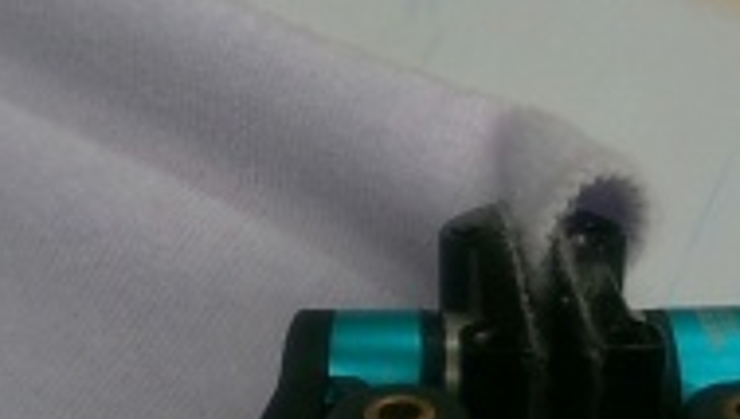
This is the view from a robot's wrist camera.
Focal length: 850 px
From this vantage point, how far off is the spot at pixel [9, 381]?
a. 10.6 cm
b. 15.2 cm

b

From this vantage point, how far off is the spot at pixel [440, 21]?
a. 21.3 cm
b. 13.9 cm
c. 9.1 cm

a

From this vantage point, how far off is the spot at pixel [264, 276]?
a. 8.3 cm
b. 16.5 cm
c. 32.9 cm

b

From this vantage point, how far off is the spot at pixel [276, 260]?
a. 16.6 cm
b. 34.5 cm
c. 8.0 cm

a

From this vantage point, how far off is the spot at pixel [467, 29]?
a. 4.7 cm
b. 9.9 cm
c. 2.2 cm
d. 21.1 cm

d

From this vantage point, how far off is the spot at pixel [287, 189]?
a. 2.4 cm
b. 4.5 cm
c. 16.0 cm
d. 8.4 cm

c

